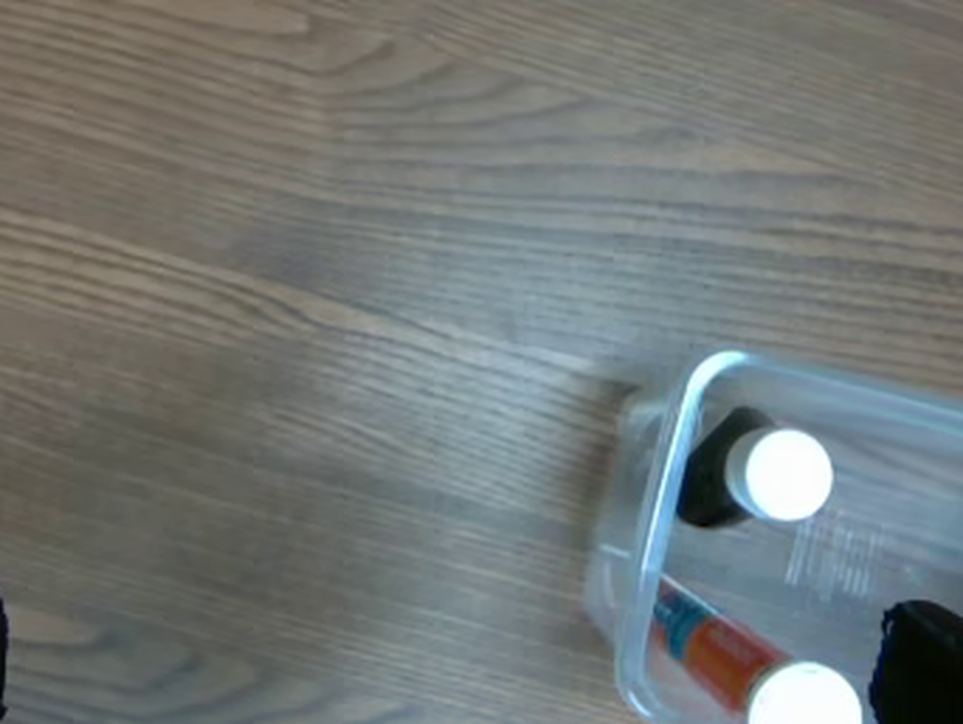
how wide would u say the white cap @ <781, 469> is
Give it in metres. 0.03 m.
